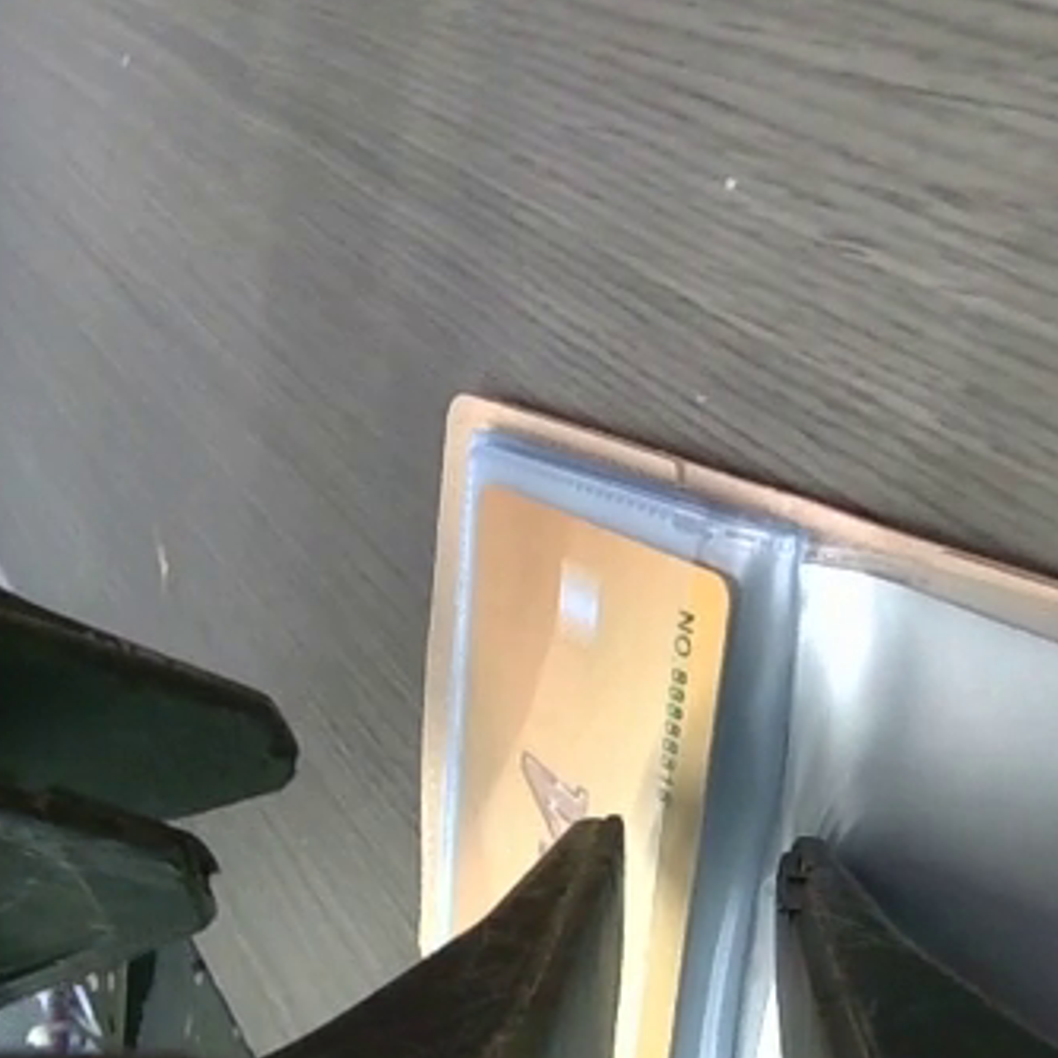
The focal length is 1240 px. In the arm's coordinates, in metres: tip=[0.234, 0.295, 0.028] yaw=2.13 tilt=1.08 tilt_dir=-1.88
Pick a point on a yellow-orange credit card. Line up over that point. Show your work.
Yellow-orange credit card: at (597, 635)
Spot straight below the gripper: (726, 848)
Offset right in the picture ≈ -0.025 m
Offset up in the picture ≈ 0.025 m
Picture right, in the arm's axes = (cos(yaw), sin(yaw)) = (cos(2.13), sin(2.13)) = (-0.531, 0.848)
Picture up, in the arm's axes = (-sin(yaw), cos(yaw)) = (-0.848, -0.531)
Move = offset right · picture right + offset up · picture up = -0.025 · (-0.531, 0.848) + 0.025 · (-0.848, -0.531) = (-0.008, -0.034) m
New position = tip + move = (0.234, 0.295) + (-0.008, -0.034) = (0.226, 0.261) m
Length of the move = √((-0.008)² + (-0.034)²) = 0.035 m
Lined up before moving (within 0.02 m)? 0.035 ≥ 0.02, so no
